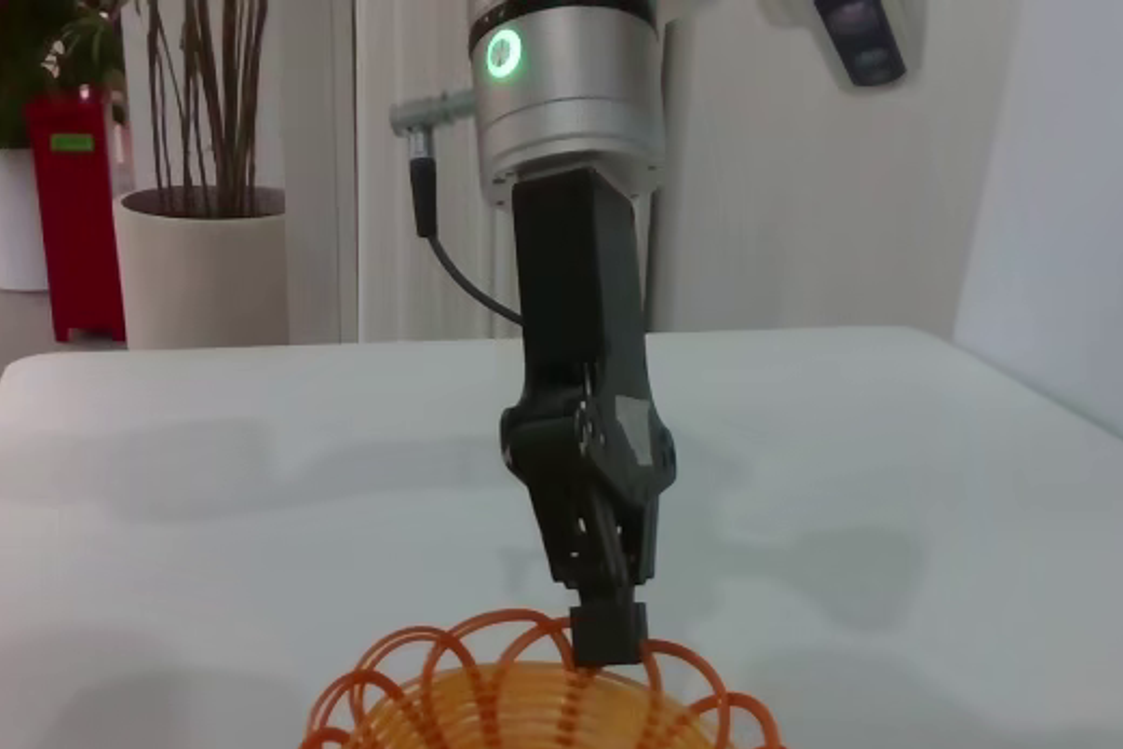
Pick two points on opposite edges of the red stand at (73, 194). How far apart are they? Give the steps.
Actual span: about 53.5 cm
Opposite edges: (66, 98), (84, 329)
Span in pixels = sqrt((84 - 66)^2 + (329 - 98)^2) = 232 px
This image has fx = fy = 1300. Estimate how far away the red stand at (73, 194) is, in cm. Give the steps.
Distance = focal length * actual span / span in pixels = 1300 * 53.5 / 232 = 299.8 cm
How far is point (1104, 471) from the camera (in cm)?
66.2
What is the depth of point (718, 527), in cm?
58.8
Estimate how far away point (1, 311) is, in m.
3.328
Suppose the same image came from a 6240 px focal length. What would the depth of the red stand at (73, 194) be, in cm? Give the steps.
Distance = focal length * actual span / span in pixels = 6240 * 53.5 / 232 = 1439.0 cm
